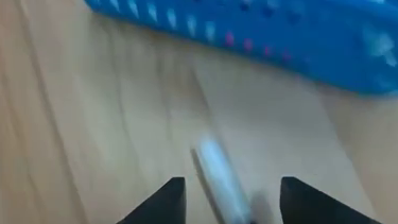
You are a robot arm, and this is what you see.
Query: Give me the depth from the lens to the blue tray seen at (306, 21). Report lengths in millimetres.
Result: 100 millimetres
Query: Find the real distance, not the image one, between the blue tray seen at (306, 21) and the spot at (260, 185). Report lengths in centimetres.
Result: 5.8 centimetres
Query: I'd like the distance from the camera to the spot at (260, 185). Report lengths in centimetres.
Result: 12.3 centimetres
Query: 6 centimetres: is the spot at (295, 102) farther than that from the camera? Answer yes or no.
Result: yes
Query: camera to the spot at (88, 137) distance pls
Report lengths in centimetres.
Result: 12.2 centimetres
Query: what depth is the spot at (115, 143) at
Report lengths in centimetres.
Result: 12.2 centimetres
